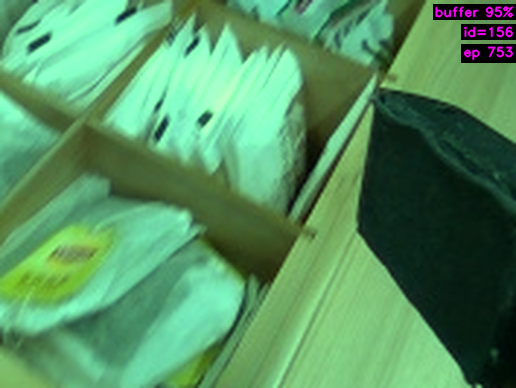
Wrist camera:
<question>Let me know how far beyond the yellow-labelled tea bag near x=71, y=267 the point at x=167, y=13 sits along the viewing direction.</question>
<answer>6.1 cm</answer>
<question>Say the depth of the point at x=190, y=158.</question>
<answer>18.4 cm</answer>
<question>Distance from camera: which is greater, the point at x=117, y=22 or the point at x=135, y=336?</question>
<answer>the point at x=117, y=22</answer>
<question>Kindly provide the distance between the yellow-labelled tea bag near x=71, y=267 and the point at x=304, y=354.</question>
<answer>10.6 cm</answer>
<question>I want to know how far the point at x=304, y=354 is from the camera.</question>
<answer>23.2 cm</answer>
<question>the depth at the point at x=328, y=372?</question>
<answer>23.0 cm</answer>
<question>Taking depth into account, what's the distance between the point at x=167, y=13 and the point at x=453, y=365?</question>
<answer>15.8 cm</answer>
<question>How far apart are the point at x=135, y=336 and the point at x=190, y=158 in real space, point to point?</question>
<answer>5.4 cm</answer>
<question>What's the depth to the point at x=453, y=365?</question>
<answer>24.3 cm</answer>
